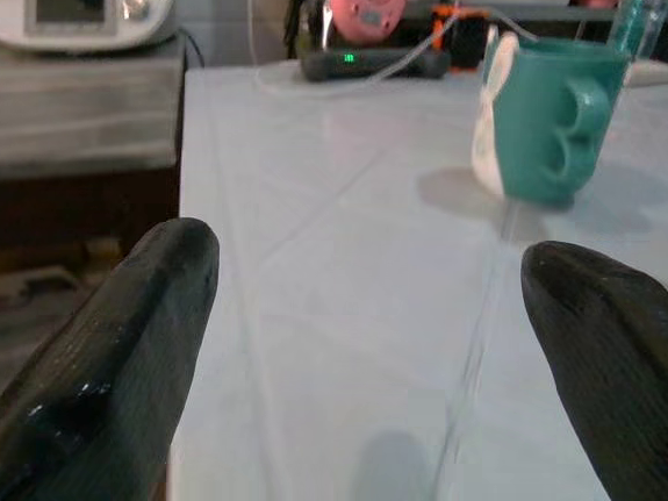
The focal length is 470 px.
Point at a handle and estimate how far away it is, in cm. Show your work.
Position in the image: (577, 140)
Endpoints: (569, 186), (593, 79)
Apparent size = √((593 - 569)² + (186 - 79)²) = 110 px
Real size ≈ 6.1 cm
Depth = focal length × real size / apparent size = 470 × 6.1 / 110 = 26.1 cm
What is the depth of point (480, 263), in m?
0.247
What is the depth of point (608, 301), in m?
0.073
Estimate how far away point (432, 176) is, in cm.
34.5
